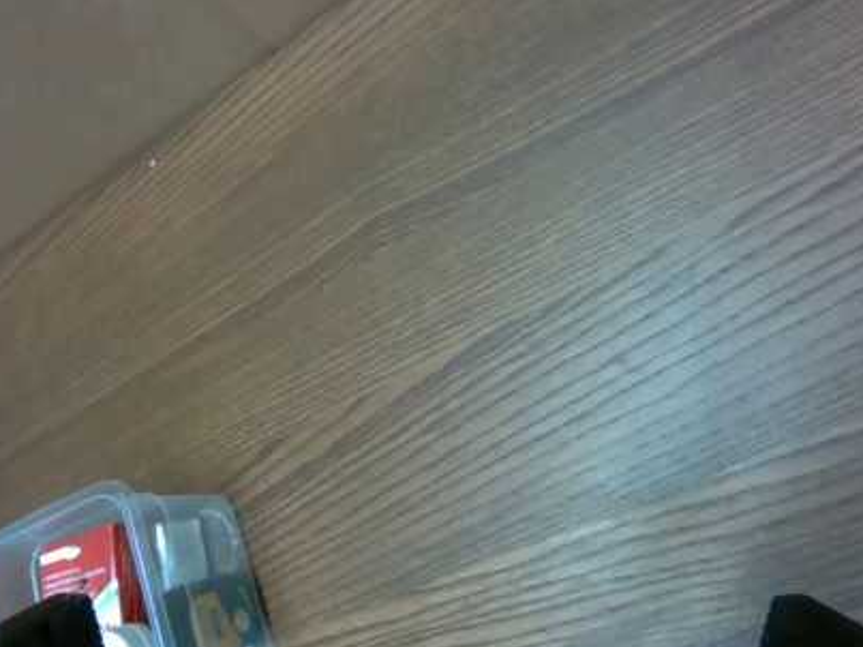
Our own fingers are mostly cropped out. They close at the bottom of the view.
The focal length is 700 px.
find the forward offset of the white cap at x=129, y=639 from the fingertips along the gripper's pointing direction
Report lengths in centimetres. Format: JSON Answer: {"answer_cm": 22.7}
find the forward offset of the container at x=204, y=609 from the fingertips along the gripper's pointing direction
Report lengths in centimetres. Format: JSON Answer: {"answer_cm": 24.2}
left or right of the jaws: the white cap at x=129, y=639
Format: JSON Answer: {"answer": "left"}
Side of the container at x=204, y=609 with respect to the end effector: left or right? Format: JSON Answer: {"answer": "left"}
